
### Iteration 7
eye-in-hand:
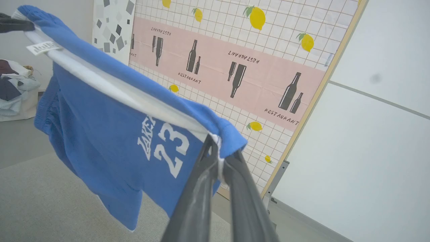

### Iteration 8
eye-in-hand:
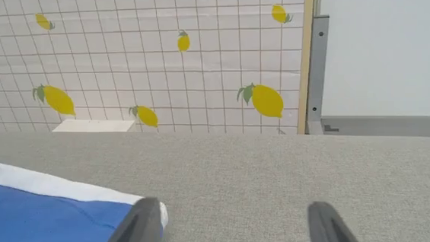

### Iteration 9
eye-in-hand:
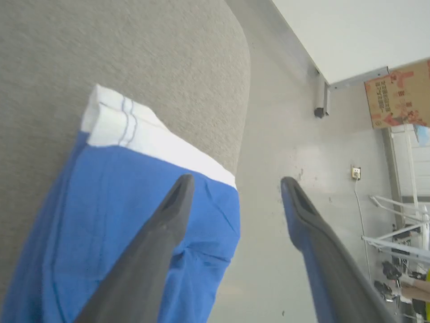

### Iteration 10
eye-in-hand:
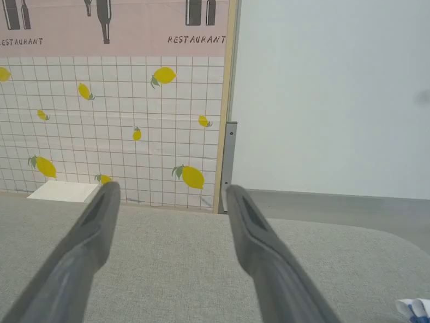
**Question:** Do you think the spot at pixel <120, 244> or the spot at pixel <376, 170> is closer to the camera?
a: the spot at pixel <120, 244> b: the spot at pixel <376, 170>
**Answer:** a

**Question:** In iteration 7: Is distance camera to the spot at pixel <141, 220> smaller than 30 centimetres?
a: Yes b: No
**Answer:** b

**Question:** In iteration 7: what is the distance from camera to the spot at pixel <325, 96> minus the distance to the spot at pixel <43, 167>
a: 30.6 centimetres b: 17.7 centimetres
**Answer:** a

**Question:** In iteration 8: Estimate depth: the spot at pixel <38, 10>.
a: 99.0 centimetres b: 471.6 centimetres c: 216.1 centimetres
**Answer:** a

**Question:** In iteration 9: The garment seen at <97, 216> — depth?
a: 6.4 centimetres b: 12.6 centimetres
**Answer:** b

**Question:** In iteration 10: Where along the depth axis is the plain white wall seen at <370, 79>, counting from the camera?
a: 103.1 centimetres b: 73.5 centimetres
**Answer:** a

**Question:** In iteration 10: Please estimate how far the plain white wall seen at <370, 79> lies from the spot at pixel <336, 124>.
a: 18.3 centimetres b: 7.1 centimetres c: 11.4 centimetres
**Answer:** a

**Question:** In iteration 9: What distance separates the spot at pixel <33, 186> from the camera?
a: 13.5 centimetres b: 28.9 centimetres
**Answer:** a

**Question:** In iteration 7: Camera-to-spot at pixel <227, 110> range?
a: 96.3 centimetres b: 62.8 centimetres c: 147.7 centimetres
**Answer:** a

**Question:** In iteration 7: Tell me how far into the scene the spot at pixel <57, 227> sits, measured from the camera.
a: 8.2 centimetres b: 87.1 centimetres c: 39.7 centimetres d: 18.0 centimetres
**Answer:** c

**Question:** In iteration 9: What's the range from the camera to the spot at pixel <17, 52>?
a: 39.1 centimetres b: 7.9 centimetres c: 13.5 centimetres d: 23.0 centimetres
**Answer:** c

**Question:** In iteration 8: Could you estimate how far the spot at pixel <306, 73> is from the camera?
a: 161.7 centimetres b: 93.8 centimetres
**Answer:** b

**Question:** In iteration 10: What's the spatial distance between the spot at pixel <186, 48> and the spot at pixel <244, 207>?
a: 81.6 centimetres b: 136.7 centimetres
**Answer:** a

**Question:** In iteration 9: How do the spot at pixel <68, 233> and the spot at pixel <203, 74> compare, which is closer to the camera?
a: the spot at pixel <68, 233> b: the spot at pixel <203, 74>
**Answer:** a

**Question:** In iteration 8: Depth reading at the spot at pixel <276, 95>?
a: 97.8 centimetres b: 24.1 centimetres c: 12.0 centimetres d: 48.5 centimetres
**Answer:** a

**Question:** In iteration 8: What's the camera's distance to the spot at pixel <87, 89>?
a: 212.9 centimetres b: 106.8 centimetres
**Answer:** b

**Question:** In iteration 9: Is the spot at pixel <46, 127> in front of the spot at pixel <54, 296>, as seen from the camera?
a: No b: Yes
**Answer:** a

